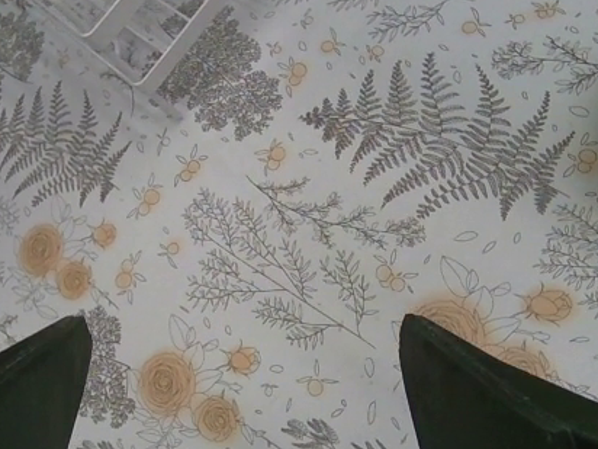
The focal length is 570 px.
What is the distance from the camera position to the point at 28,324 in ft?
1.292

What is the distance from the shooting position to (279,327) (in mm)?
342

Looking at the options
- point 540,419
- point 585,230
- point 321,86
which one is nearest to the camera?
point 540,419

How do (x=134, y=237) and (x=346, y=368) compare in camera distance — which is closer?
(x=346, y=368)

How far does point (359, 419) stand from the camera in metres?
0.315

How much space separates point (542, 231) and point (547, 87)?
84 millimetres

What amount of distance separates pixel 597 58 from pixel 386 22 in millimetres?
124

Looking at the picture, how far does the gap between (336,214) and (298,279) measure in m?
0.046

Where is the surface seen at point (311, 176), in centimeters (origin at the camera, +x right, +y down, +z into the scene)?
(0.7, -3.0, 36.4)

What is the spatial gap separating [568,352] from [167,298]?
235 millimetres

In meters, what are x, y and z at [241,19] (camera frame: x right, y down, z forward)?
(-0.042, -0.146, 0.413)

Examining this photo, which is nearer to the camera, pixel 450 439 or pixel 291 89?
pixel 450 439

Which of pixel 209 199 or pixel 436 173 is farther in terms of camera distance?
pixel 209 199

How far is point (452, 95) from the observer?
353mm

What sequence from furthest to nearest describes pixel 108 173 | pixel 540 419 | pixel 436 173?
pixel 108 173
pixel 436 173
pixel 540 419

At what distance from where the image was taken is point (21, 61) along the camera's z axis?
1.536 feet

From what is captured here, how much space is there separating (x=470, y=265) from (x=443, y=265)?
0.015 meters

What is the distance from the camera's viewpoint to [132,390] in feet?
1.173

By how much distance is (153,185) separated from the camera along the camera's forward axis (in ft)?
1.298

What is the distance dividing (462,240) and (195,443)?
19.8cm

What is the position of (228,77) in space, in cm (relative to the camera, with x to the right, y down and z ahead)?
(-5.0, -10.3, 40.3)

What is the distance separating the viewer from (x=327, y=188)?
359 mm

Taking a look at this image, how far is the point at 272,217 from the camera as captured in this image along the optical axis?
1.194ft
